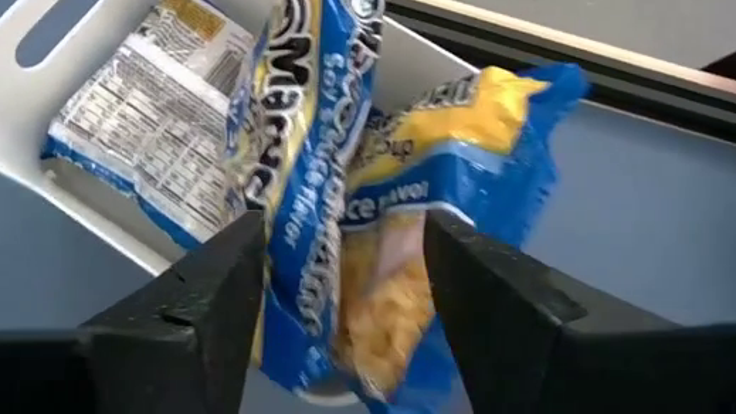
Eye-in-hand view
> Verify: TCP axis passes within 20 millimetres of the blue packet near (454, 153).
No
> How far is the blue packet near (454, 153) from where the picture was taken?
It's 129 millimetres away.
